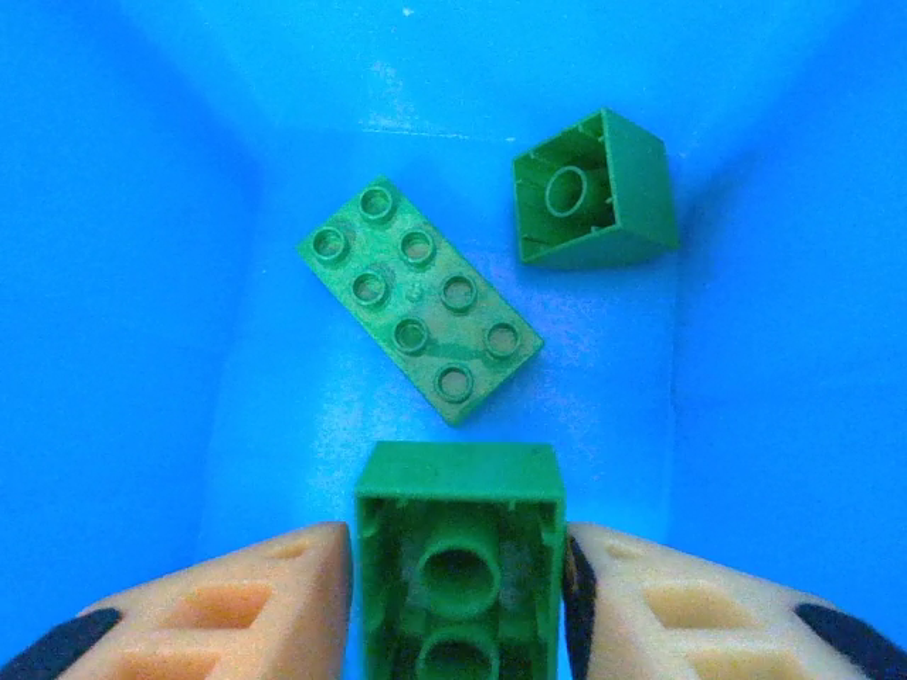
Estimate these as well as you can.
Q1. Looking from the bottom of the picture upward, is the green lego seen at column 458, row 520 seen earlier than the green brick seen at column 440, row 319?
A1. Yes.

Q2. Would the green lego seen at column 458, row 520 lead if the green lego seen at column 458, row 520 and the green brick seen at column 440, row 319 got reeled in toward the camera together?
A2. Yes.

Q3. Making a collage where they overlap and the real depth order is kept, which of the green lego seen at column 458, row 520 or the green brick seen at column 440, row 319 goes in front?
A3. The green lego.

